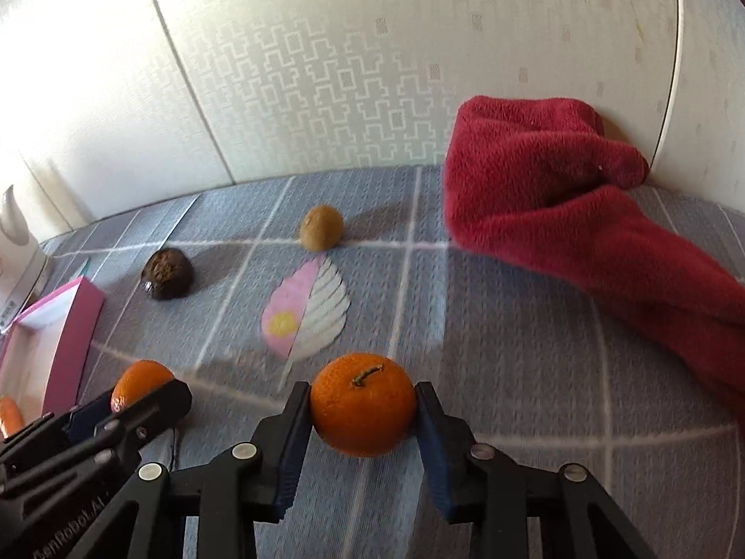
Query: If a tracker's offset is estimated x minus true x (rightward positive), and it put the estimate on the dark fruit at pixel 167,273 when the truth was the small tan fruit at pixel 321,228, is the offset positive or negative?
Result: negative
Query: Would pulling the red towel at pixel 536,181 to the left bring it closer to the centre of the photo?
Result: yes
Query: Which way would a fan aimed from the small tan fruit at pixel 321,228 at the dark fruit at pixel 167,273 push the air, left or right as seen by the camera?
Result: left
